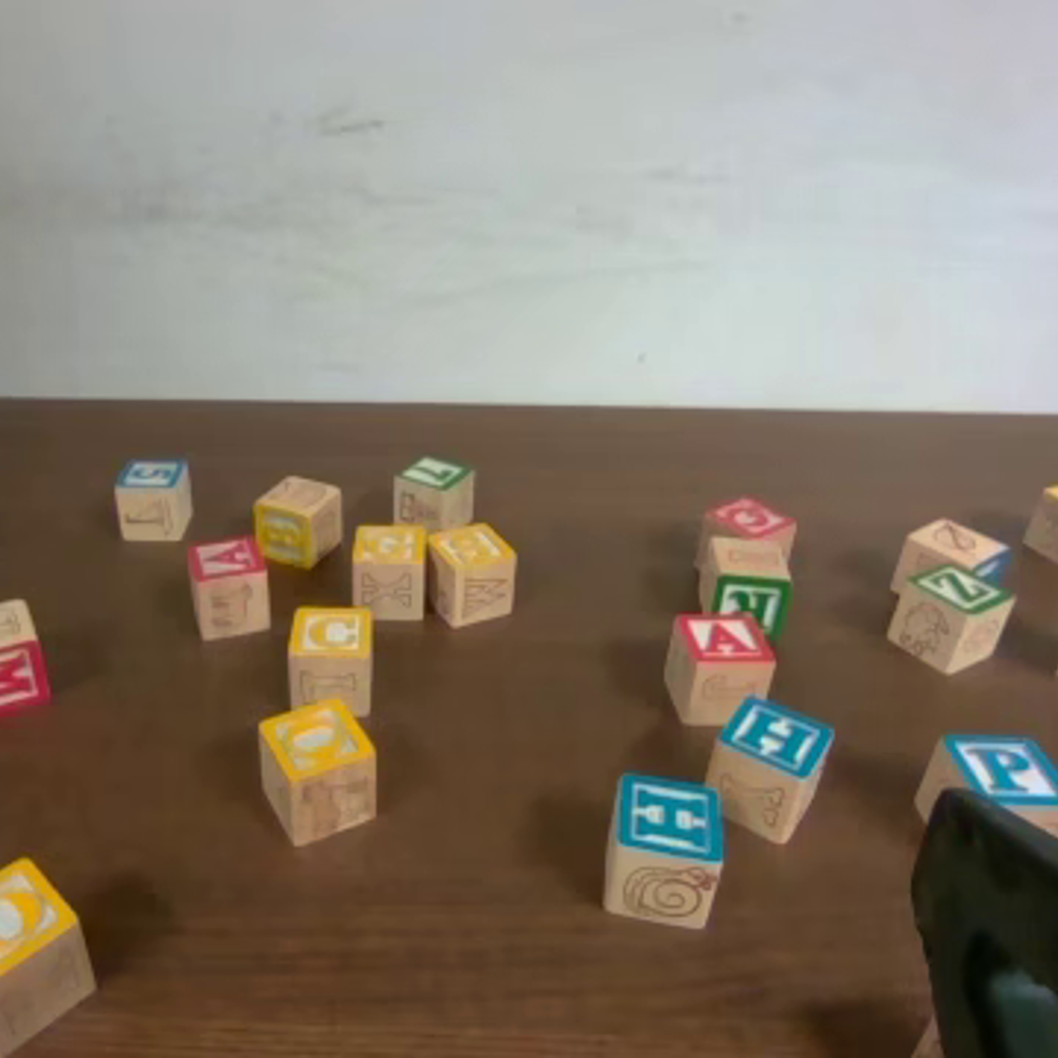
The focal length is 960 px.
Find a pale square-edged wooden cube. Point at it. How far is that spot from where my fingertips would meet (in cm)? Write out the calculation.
Where the fingertips would meet: at (379, 868), depth ≈ 9.5 cm
Pale square-edged wooden cube: at (312, 745), depth ≈ 30.8 cm
Forward = object depth − fingertip depth = 30.8 − 9.5 = 21.3 cm
Right of the fingertips ≈ -2.4 cm
Down from the fingertips ≈ 3.5 cm
Straight-line distance = √(forward² + right² + down²) = √(21.3² + (-2.4)² + 3.5²) = 21.7 cm
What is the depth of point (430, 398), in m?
0.63
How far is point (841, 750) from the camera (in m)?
0.35
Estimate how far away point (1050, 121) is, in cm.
52.8
